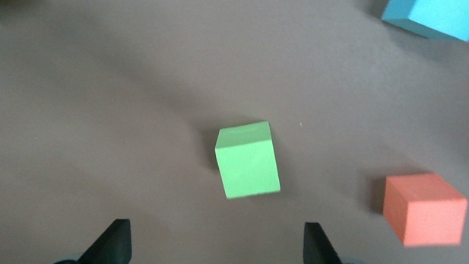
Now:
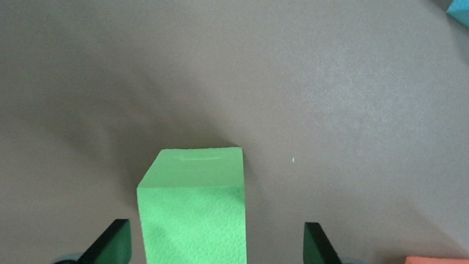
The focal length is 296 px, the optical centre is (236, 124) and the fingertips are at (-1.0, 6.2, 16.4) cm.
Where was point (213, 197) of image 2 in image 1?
[255, 149]
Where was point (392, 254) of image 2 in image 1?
[376, 175]
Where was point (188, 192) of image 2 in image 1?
[241, 147]
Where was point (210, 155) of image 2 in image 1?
[250, 128]
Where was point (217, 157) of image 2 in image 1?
[253, 128]
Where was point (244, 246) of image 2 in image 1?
[276, 174]
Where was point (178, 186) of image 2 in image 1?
[235, 145]
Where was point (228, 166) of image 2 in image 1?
[261, 132]
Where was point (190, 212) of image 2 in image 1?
[244, 158]
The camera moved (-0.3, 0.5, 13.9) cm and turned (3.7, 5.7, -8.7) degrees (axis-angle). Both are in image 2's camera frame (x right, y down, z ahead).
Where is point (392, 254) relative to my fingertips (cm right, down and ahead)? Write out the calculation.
In image 1: (376, 175)
Lens distortion: small
Without the rotation = (376, 175) rotated by (-3.7, -5.7, 8.7) degrees = (333, 210)
Shift in x = 333 - 392 = -59 px
Pixels from centre = 333 - 236 = 97 px
Depth = (focal length * move right - pixels from centre * move ahead) / shift = (296 * (-0.3) - 97 * 13.9) / (-59) = (-88.8 - 1348.3) / (-59) = -1437.1 / (-59) = 24.4 cm
Right of the camera: about 13.0 cm
Down from the camera: about 10.8 cm
From the fingertips = (right, down, depth) - fingertips = (13.0, 10.8, 24.4) - (-1.0, 6.2, 16.4) = (14.0, 4.6, 8.0) cm
If I closed now, would that point be between the fingertips? no
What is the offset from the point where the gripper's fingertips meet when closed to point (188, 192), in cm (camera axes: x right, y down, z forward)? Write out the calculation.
In image 1: (241, 147)
Lens distortion: small
Without the rotation = (241, 147) rotated by (-3.7, -5.7, 8.7) degrees = (206, 165)
Shift in y = 165 - 192 = -27 px
Pixels from centre = 165 - 124 = 41 px
Depth = (focal length * move down - pixels from centre * move ahead) / shift = (296 * 0.5 - 41 * 13.9) / (-27) = (148 - 569.9) / (-27) = -421.9 / (-27) = 15.6 cm
Right of the camera = (x - centre x) * depth / focal length = (188 - 236) * 15.6 / 296 = -2.5 cm
Down from the camera = (y - centre y) * depth / focal length = (192 - 124) * 15.6 / 296 = 3.6 cm
From the fingertips = (right, down, depth) - fingertips = (-2.5, 3.6, 15.6) - (-1.0, 6.2, 16.4) = (-1.5, -2.6, -0.8) cm
If I closed now, would that point be between the fingertips? no
